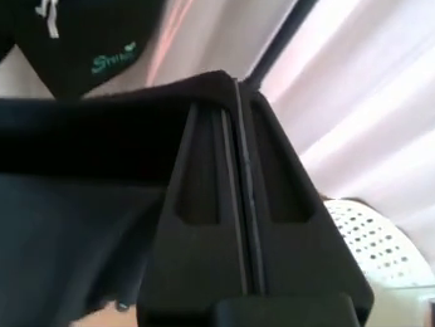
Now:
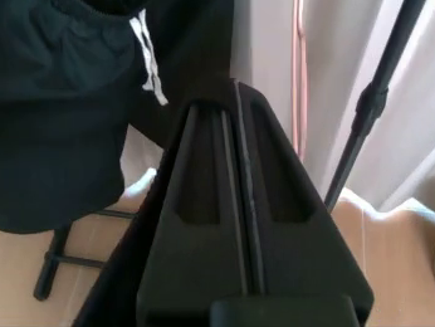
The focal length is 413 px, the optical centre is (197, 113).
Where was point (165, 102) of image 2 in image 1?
[55, 36]
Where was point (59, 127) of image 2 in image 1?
out of view
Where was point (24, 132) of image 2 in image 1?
out of view
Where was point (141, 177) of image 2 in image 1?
hidden
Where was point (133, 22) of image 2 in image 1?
out of view
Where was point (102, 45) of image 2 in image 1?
out of view
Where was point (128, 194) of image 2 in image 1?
out of view
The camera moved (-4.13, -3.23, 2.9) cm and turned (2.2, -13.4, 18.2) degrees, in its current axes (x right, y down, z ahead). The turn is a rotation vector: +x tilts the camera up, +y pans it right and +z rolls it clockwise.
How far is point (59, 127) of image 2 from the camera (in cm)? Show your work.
In image 1: out of view, so can't triangulate
Estimated depth ≈ 56.7 cm
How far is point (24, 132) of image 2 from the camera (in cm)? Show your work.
In image 1: out of view, so can't triangulate
Estimated depth ≈ 53.0 cm
